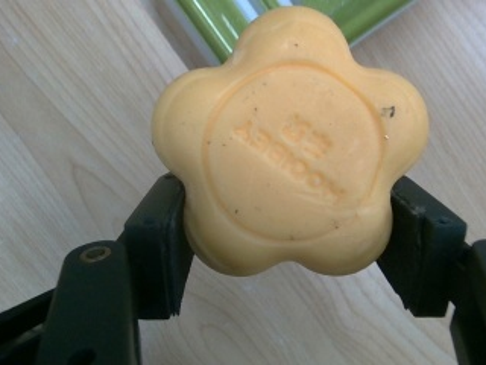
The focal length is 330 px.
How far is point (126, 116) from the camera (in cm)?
15.3
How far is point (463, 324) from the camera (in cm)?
6.8
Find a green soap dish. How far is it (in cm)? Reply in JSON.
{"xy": [214, 19], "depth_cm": 11.9}
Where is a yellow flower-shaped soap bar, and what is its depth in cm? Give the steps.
Location: (290, 128)
Edge pixels: (188, 235), (399, 77)
Span in the image = √((399 − 188)² + (235 − 77)²) = 264 px
Physical span ≈ 6.0 cm
Depth = focal length × physical span / span in the image = 330 × 6.0 / 264 = 7.5 cm
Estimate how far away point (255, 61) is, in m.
0.067
